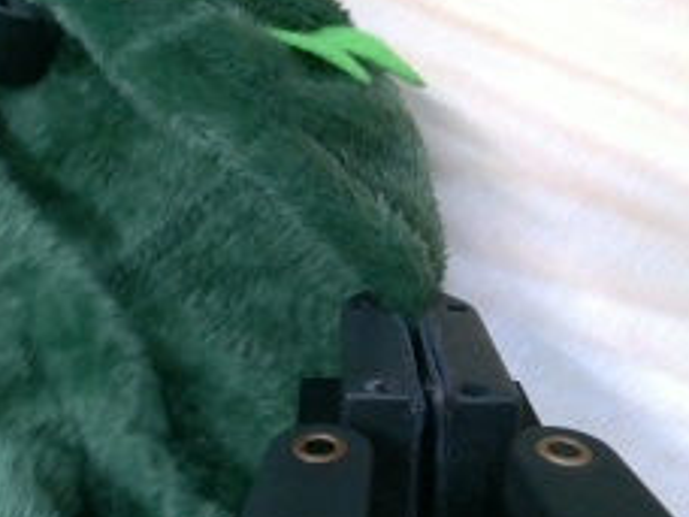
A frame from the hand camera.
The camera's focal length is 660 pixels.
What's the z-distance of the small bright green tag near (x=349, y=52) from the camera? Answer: about 12.9 centimeters
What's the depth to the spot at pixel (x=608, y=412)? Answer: about 12.3 centimeters
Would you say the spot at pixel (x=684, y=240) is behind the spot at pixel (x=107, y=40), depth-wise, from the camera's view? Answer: yep
